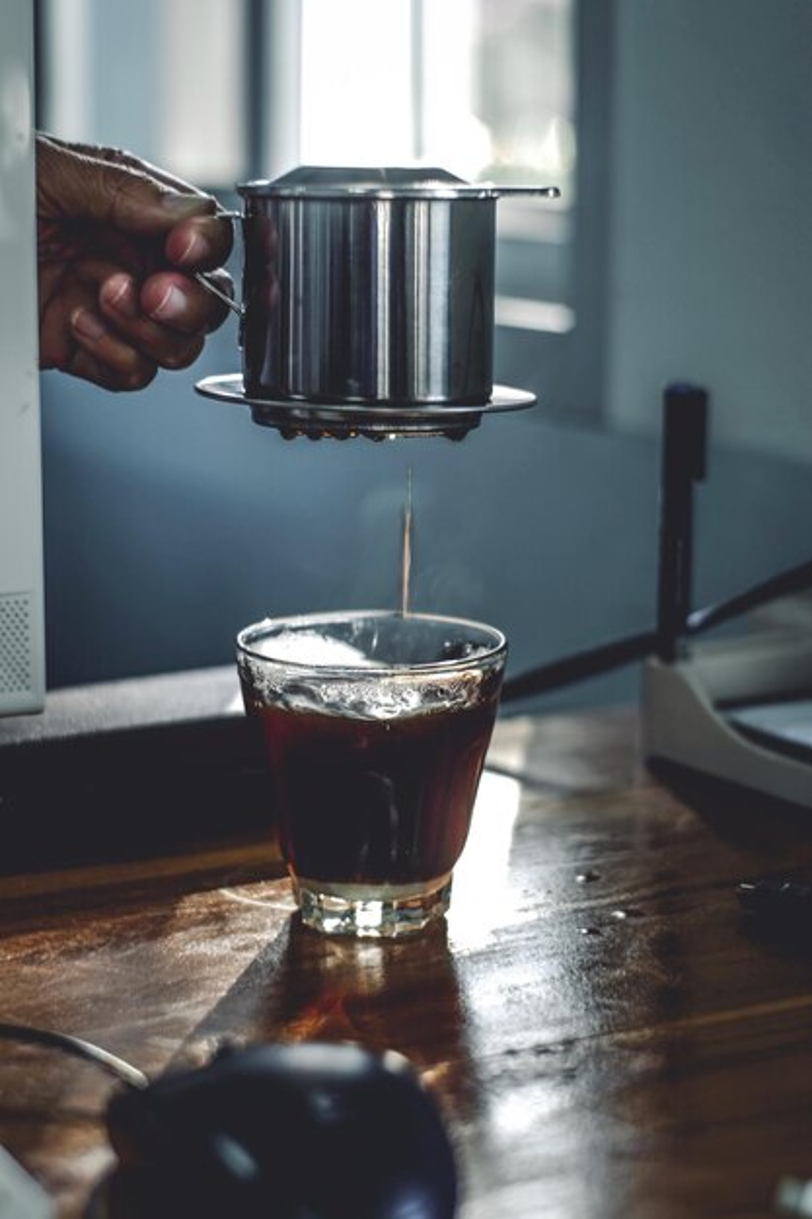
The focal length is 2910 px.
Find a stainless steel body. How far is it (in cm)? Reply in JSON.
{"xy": [369, 289], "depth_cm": 79.3}
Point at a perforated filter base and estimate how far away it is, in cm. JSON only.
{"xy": [363, 415], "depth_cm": 79.4}
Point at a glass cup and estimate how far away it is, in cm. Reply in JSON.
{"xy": [374, 754], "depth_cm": 80.1}
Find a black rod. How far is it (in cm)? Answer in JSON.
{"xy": [678, 511], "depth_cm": 101.2}
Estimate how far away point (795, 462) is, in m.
1.17
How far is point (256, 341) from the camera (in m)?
0.82
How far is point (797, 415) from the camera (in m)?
1.13
